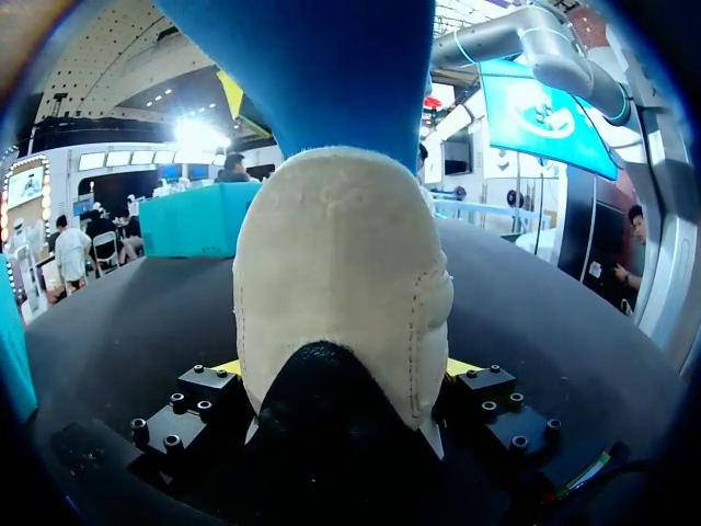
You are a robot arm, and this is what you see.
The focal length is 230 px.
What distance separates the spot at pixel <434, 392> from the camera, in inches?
2.4 inches.
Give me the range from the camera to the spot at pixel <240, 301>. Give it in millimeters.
63 millimeters.
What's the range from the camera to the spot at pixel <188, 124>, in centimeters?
422.0 centimeters.
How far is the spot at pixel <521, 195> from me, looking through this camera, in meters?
2.809 meters.
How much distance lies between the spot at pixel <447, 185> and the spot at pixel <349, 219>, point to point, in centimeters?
578.9 centimeters.
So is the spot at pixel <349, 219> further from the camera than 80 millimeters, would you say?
No.
